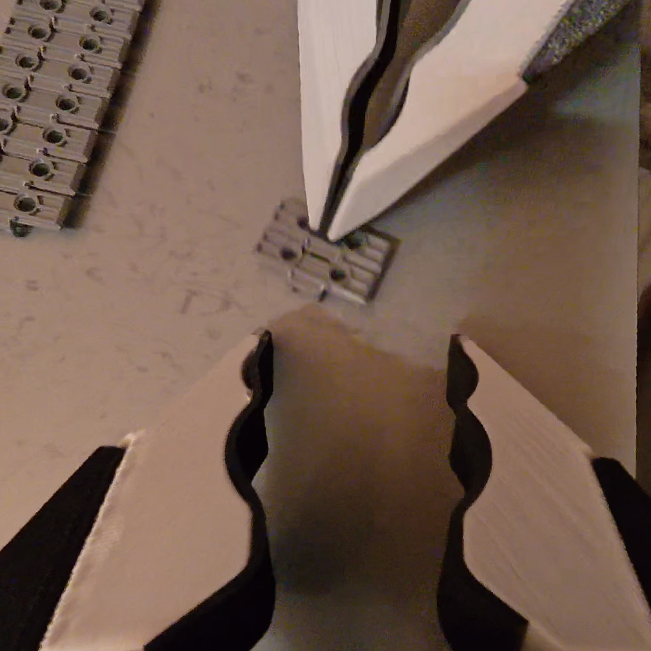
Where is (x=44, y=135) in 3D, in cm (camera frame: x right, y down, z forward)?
(-8.4, -5.5, 17.5)

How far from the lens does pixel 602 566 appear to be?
0.217ft

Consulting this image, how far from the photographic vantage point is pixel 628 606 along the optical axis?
0.198 feet

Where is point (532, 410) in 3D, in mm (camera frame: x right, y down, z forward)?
(42, 18, 100)

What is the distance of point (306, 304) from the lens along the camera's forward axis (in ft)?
0.540

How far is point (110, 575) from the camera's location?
69 millimetres

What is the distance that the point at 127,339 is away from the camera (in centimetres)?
15.8

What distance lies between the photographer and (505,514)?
0.249 feet

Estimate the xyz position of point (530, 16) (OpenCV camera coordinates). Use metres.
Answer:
(0.045, -0.065, 0.120)

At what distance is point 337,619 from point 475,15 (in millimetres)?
149

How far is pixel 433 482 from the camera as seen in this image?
14.4cm

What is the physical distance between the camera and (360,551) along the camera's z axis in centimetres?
13.6

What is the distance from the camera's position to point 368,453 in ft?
0.483
